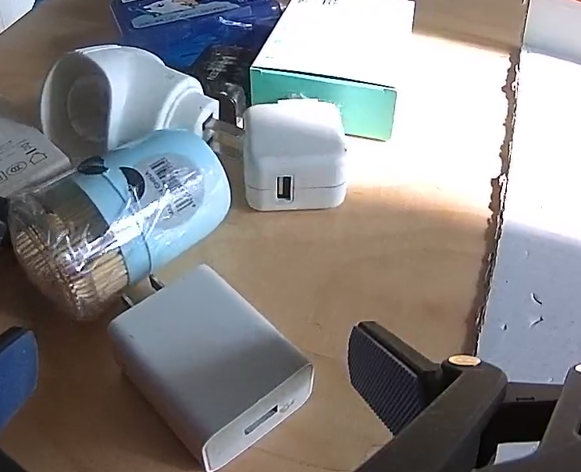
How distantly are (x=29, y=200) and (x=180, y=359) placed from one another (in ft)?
0.23

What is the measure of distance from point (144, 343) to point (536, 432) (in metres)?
0.11

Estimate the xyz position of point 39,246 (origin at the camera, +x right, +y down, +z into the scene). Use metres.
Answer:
(-0.075, 0.004, 0.164)

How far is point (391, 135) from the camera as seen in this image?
0.27m

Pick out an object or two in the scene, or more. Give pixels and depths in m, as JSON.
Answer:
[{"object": "grey charger", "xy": [212, 366], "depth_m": 0.157}]

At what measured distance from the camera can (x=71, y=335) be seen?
7.50 inches

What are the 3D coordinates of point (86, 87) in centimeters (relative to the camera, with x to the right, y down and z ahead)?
(-8.1, -6.0, 21.8)

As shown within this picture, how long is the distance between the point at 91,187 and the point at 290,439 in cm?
9.9

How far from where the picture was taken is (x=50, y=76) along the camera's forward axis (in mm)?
219

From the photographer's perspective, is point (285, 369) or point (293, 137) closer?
point (285, 369)

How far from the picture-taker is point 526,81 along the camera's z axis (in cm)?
30.3

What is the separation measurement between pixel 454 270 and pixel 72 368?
0.14m

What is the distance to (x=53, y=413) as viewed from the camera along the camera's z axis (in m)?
0.17

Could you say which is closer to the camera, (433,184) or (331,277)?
(331,277)

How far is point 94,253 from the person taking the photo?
16.9 centimetres

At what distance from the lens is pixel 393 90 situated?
246mm

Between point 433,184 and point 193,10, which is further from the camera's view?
point 193,10

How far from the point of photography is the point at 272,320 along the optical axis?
0.654 ft
